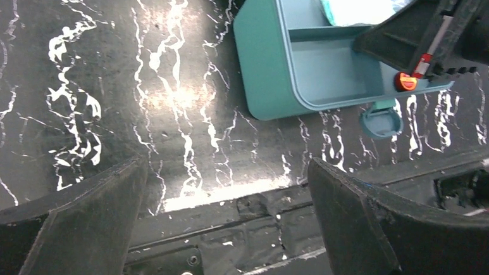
Query: how far ahead along the gripper direction is the small teal latch at pixel (381, 121)
(Unit: inches) Return JSON.
Result: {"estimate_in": 4.5}
Query: Which direction, left or right, aligns the end effector with the small teal latch at pixel (381, 121)? Return JSON.
Result: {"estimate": "right"}
